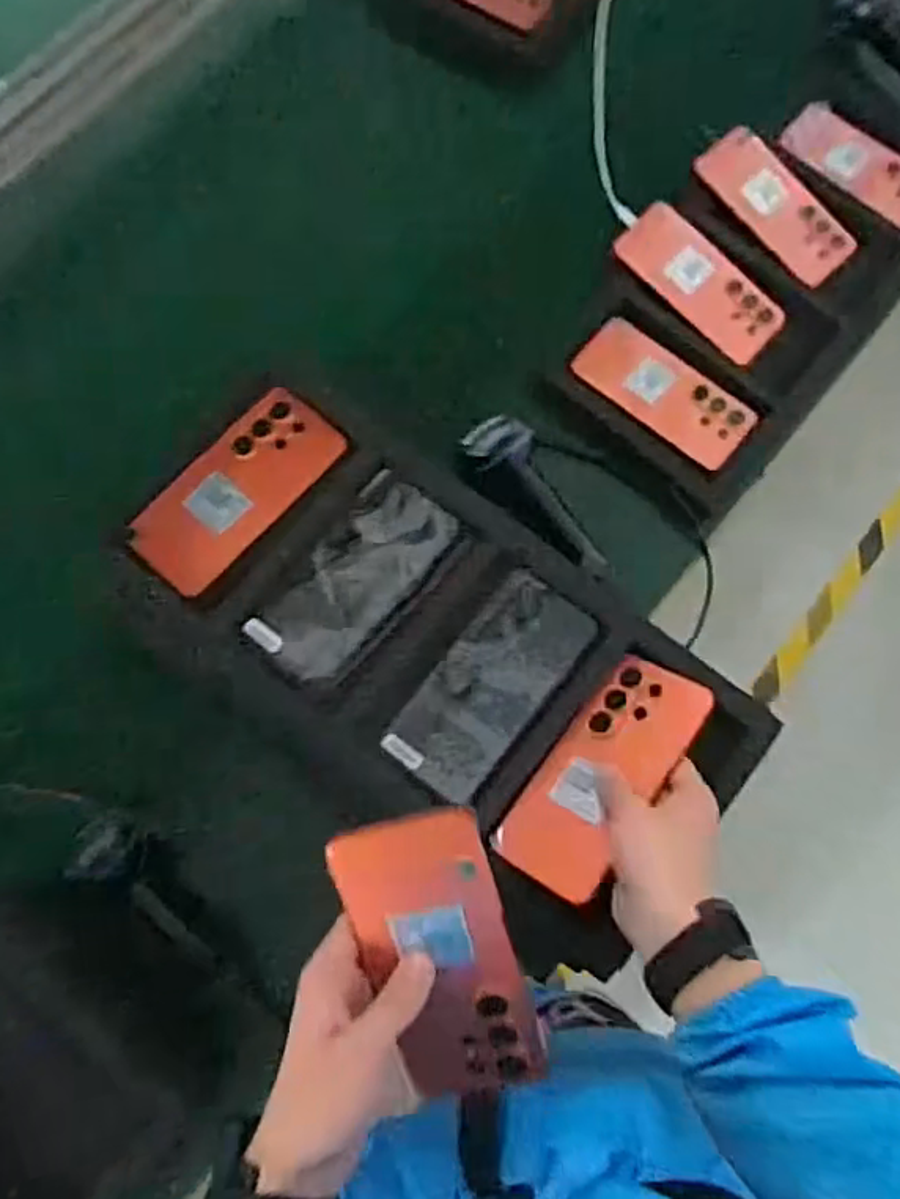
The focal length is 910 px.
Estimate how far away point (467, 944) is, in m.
0.474
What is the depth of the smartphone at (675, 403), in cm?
89.1
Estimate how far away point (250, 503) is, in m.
0.702
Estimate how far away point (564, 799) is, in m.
0.614
